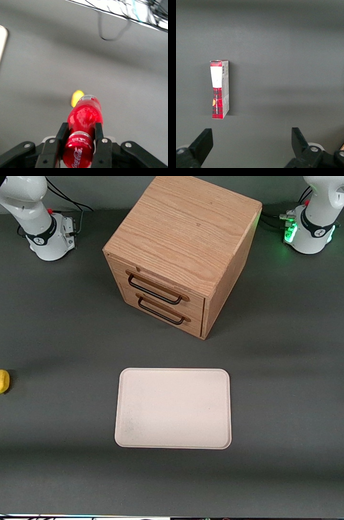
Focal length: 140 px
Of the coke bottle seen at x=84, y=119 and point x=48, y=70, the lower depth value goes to the coke bottle seen at x=84, y=119.
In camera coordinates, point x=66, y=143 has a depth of 0.124 metres.
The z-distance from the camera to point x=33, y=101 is 0.663 metres.
